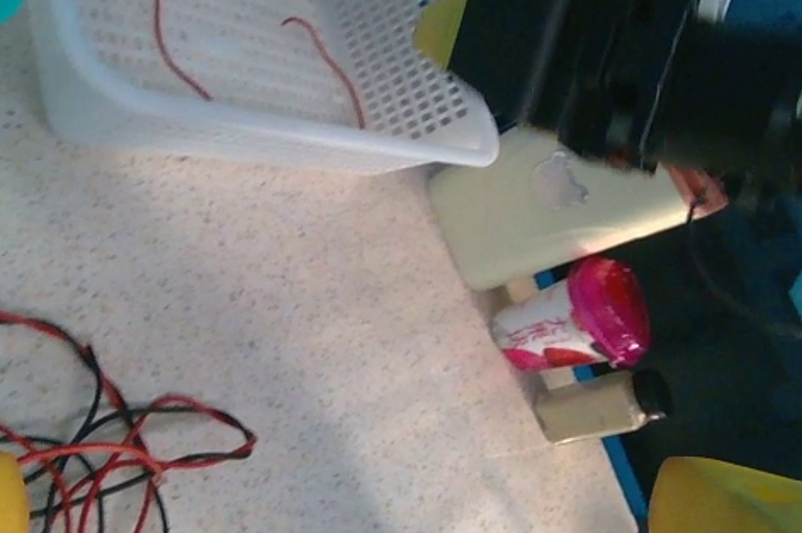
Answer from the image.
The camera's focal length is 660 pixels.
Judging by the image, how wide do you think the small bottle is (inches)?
The small bottle: about 1.9 inches.
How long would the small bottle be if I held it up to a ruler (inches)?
It measures roughly 4.4 inches.
